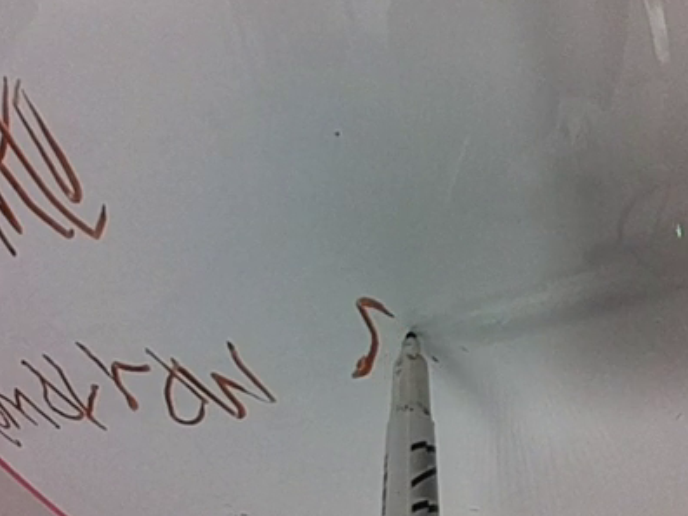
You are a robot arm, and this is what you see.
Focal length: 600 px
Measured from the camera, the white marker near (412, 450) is 12 cm away.
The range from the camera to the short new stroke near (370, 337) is 15 cm.
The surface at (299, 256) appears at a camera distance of 14 cm.
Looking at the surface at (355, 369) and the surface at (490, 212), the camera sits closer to the surface at (490, 212).
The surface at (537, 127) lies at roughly 11 cm from the camera.
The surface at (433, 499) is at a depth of 10 cm.
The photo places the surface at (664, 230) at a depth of 11 cm.
